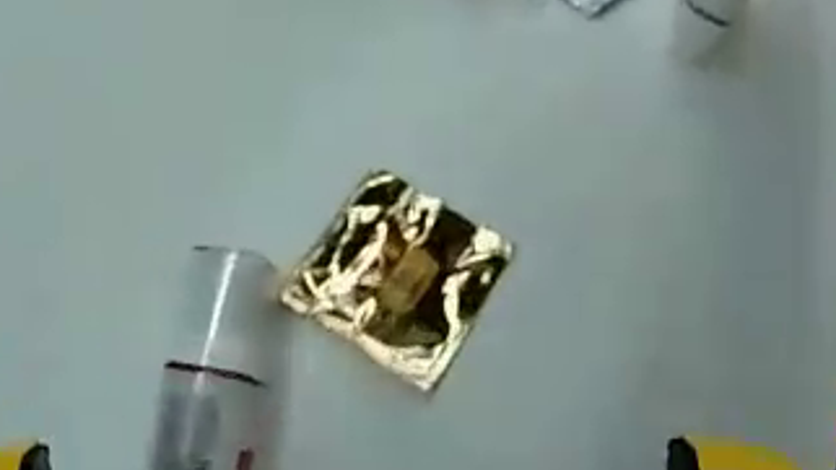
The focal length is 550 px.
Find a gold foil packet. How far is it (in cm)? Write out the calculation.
Position in the image: (401, 273)
Edge pixels: (328, 229), (473, 320)
Span in pixels = √((473 - 328)² + (320 - 229)²) = 171 px
Actual span ≈ 6.2 cm
Distance from the camera = focal length × actual span / span in pixels = 550 × 6.2 / 171 = 19.9 cm
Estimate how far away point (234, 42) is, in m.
0.253
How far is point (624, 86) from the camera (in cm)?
22.5
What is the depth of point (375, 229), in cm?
20.4
